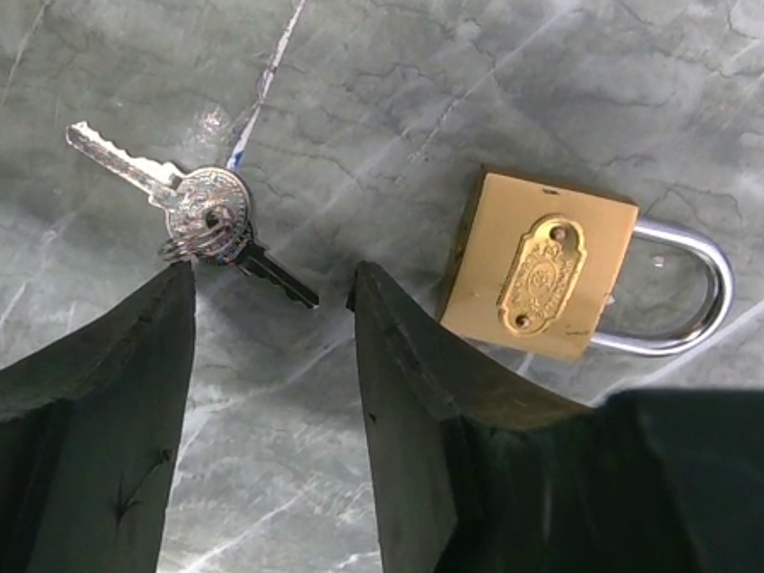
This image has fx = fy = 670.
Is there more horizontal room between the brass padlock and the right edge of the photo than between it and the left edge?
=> no
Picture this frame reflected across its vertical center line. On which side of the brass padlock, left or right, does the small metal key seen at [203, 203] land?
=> right
